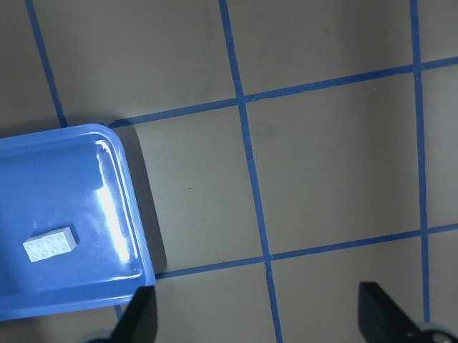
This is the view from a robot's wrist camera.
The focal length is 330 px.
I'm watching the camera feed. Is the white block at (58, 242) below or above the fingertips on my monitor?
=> above
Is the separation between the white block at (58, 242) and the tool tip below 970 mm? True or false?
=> true
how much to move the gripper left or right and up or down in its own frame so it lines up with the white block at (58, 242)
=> 260 mm to the left; 79 mm down
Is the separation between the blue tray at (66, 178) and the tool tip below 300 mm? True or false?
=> false
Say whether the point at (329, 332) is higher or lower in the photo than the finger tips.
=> lower
